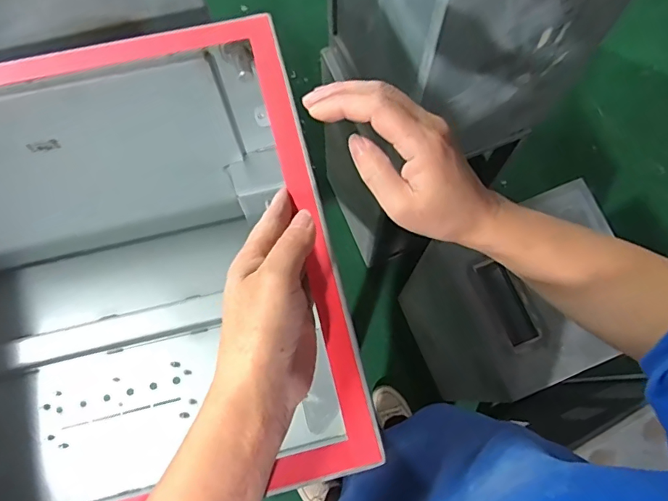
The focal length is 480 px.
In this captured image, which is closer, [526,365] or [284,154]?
[284,154]

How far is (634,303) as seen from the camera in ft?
1.04

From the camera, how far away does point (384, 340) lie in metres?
1.26

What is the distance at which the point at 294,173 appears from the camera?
308 millimetres

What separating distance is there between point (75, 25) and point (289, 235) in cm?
28.5

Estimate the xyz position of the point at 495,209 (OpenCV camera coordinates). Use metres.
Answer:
(0.106, -0.025, 0.314)

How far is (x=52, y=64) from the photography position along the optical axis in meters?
0.34

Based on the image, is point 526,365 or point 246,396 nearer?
point 246,396

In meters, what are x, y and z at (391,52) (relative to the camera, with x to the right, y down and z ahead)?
(0.084, -0.282, 0.719)

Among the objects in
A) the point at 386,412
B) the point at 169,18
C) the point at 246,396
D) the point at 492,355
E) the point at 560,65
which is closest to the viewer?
the point at 246,396

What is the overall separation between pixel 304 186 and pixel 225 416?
0.15 m

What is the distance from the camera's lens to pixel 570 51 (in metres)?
0.70

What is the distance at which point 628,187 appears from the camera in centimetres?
146.5

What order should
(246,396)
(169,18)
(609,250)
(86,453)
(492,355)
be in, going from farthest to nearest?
(492,355) > (86,453) > (169,18) > (609,250) > (246,396)

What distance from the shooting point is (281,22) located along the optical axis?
1639 millimetres

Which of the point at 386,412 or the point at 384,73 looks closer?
the point at 384,73

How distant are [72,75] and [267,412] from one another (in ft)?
0.93

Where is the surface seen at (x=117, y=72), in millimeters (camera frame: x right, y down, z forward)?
(-155, -125, 360)

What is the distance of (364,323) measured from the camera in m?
1.25

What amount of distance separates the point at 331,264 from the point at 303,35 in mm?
1507

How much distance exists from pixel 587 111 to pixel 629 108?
0.12 meters

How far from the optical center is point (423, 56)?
0.61m

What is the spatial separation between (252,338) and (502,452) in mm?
189
